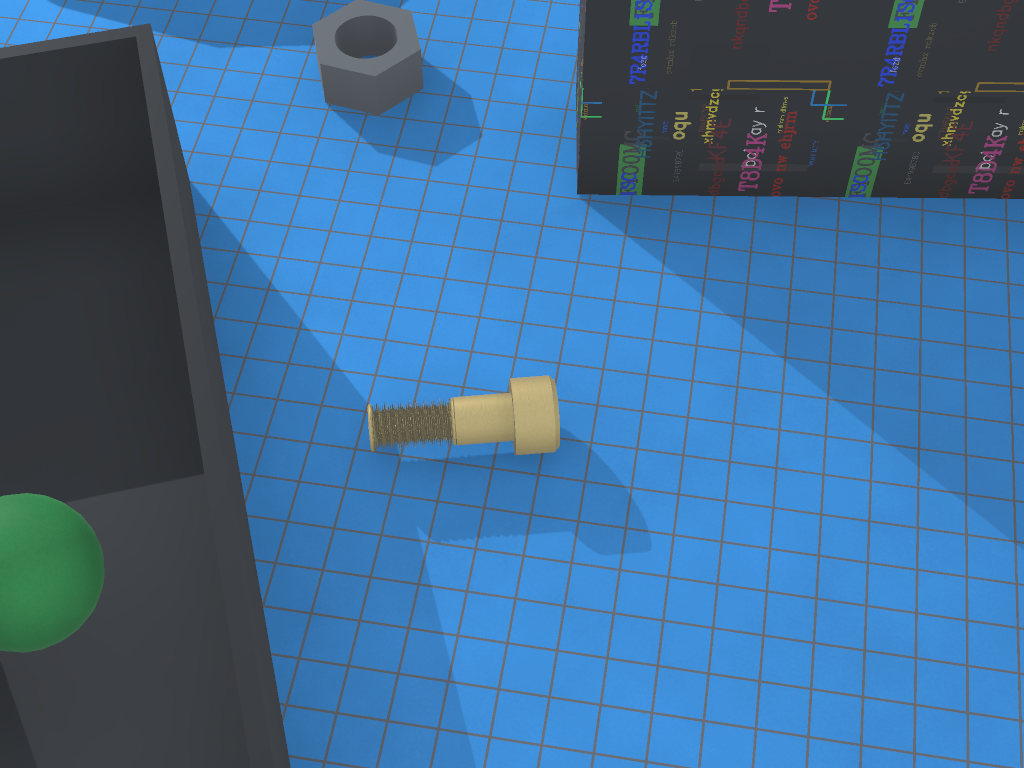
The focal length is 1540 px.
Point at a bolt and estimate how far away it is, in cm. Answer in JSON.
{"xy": [477, 419], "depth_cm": 48.4}
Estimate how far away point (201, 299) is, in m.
0.473
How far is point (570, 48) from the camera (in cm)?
61.1
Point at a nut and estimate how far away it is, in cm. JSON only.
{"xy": [368, 39], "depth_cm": 60.2}
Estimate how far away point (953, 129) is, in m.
0.535
